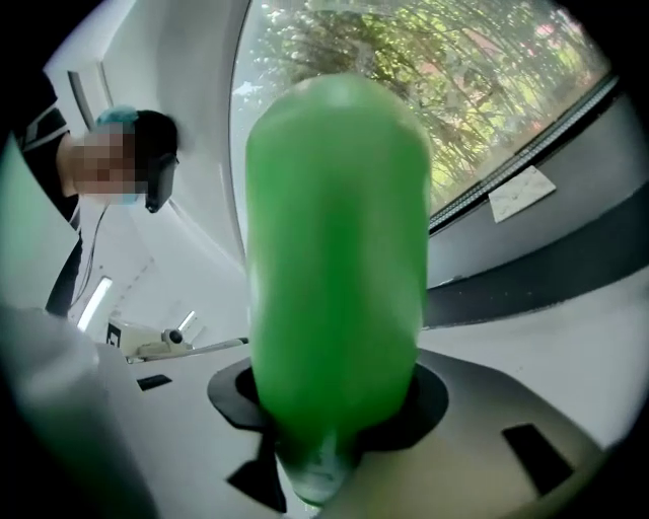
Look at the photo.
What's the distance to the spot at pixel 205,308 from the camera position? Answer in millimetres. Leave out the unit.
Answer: 482
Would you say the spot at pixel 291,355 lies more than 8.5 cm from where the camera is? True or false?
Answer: False
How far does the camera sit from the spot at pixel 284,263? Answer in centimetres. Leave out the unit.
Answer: 4.8
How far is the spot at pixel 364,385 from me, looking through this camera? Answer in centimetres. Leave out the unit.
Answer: 4.8
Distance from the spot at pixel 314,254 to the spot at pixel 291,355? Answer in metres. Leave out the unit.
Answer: 0.036
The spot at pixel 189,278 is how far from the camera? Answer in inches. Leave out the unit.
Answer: 19.2
